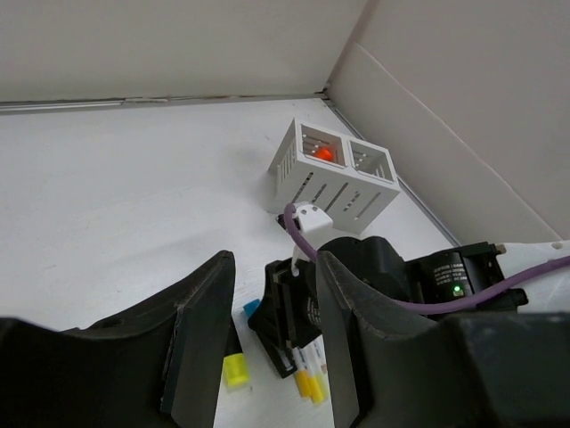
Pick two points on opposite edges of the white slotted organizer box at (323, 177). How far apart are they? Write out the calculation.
True span ≈ 22.0 cm
Edge pixels: (273, 162), (392, 199)
Apparent span = √((392 - 273)² + (199 - 162)²) = 125 px
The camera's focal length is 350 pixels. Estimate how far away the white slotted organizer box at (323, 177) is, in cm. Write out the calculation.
Distance from the camera = focal length × true span / apparent span = 350 × 22.0 / 125 = 61.6 cm
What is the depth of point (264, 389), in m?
0.424
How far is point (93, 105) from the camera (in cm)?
60.0
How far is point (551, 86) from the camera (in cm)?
62.2
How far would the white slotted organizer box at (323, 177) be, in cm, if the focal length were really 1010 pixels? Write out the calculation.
Distance from the camera = focal length × true span / apparent span = 1010 × 22.0 / 125 = 177.8 cm
